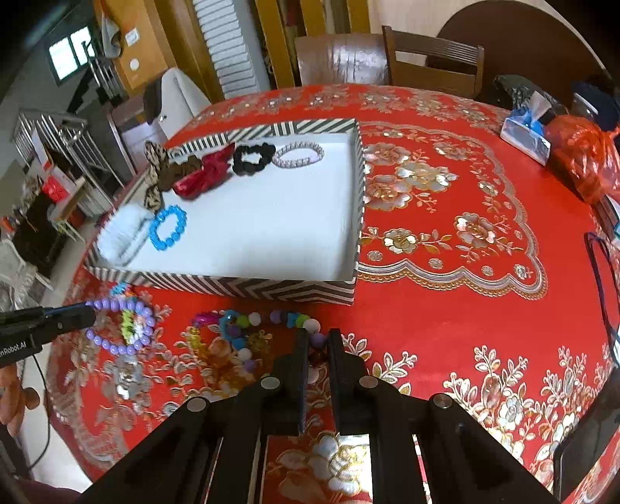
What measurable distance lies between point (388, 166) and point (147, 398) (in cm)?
34.0

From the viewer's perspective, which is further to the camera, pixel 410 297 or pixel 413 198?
pixel 413 198

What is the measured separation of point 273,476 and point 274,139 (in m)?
0.355

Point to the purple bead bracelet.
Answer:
(116, 347)

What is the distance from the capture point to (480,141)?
26.8cm

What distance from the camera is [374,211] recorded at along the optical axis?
0.212m

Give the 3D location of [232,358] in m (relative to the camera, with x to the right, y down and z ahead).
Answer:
(-0.059, 0.061, 0.162)

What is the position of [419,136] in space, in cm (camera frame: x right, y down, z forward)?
(15.3, -19.9, 27.7)

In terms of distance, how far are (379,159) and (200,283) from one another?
23.6 centimetres

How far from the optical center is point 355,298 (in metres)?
0.173

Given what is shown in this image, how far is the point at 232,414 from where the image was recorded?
6.2 cm

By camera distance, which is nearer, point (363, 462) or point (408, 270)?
point (363, 462)

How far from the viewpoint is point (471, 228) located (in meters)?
0.189

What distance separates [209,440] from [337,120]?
0.312 m

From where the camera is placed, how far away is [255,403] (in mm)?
69

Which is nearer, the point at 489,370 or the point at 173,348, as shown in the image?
the point at 489,370

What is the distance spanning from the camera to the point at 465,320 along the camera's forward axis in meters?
0.151

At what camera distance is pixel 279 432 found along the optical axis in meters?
0.067
